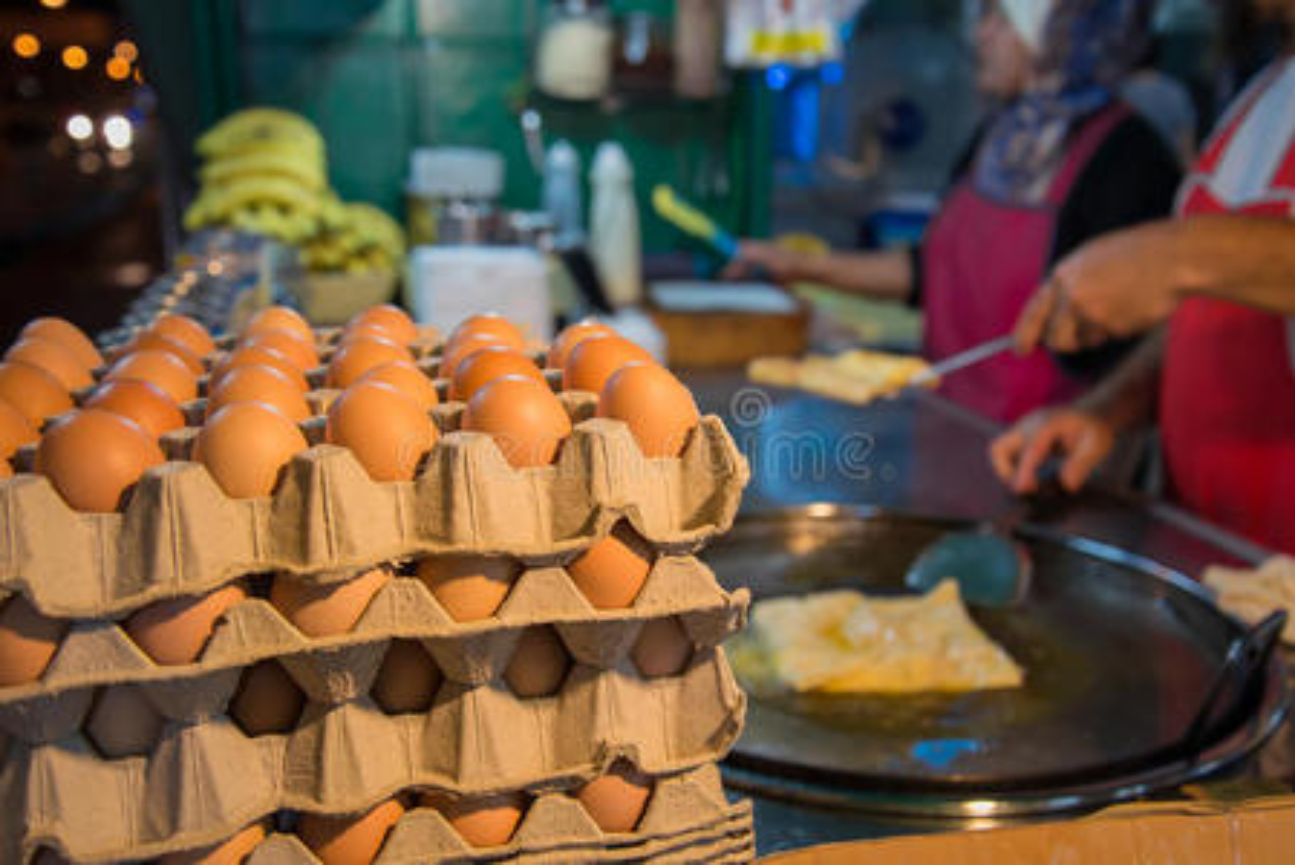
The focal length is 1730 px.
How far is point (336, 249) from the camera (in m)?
2.11
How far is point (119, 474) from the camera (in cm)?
80.7
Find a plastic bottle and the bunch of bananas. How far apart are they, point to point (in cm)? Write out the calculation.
Plastic bottle: pixel (615, 226), depth ≈ 225.9 cm
Bunch of bananas: pixel (286, 194), depth ≈ 208.8 cm
Gap across the image ≈ 39.3 cm
Depth gap = 225.9 − 208.8 = 17.1 cm
Total distance = √(gap across the image² + depth gap²) = √(39.3² + 17.1²) = 42.9 cm
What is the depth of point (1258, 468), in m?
1.48
